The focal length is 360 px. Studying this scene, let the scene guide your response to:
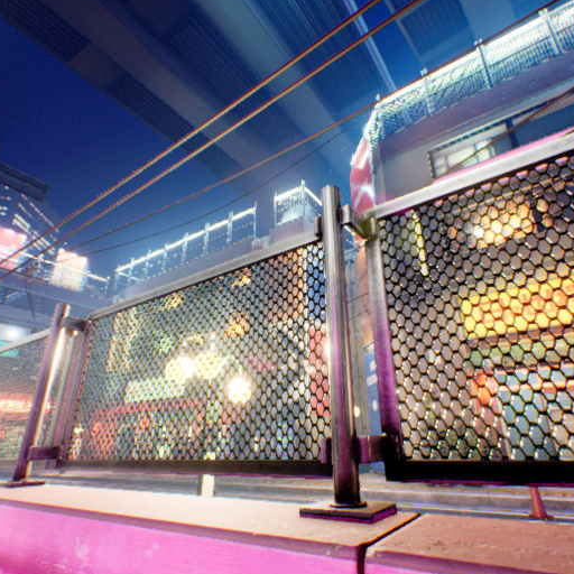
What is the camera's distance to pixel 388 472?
4.19 ft

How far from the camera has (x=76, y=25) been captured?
2255cm

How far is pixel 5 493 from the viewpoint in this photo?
212 cm

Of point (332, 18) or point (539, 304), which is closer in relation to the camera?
point (539, 304)

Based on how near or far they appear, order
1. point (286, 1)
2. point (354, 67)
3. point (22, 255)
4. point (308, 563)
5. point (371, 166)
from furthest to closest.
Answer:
point (22, 255), point (354, 67), point (286, 1), point (371, 166), point (308, 563)

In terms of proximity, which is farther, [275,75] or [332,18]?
[332,18]

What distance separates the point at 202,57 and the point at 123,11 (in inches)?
196

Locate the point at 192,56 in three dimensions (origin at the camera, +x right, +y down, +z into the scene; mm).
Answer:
(-6343, -15794, 25616)

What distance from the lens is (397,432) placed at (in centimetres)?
130

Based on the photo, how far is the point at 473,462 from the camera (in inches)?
44.2

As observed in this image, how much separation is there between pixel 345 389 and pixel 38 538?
1.49 metres

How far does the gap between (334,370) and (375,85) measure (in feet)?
101

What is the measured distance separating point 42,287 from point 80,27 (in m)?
22.9

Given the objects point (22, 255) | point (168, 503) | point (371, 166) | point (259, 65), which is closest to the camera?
point (168, 503)

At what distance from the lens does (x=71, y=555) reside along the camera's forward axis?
1.43 m

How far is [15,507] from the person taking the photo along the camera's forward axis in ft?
5.94

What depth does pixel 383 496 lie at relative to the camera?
8.73 metres

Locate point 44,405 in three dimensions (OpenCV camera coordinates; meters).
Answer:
(-1.75, 0.86, 2.74)

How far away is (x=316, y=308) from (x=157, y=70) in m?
19.5

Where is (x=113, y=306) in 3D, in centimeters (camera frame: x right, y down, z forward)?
(-133, 16, 291)

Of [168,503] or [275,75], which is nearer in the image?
[168,503]

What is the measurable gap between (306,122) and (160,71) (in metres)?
10.6

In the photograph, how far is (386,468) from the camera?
129 cm
